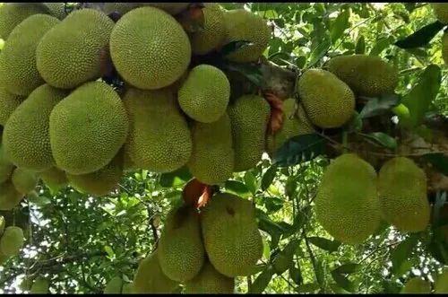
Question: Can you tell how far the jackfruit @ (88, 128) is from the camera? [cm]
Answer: Close to 276.3 cm.

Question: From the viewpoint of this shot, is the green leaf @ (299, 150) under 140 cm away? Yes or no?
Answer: no

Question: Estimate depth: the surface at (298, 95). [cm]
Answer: Approximately 322.3 cm.

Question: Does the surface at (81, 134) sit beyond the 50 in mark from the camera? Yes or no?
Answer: yes

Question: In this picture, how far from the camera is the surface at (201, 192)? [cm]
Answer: 317.5 cm.

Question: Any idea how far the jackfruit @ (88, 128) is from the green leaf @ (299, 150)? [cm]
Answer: Looks like 69.2 cm.

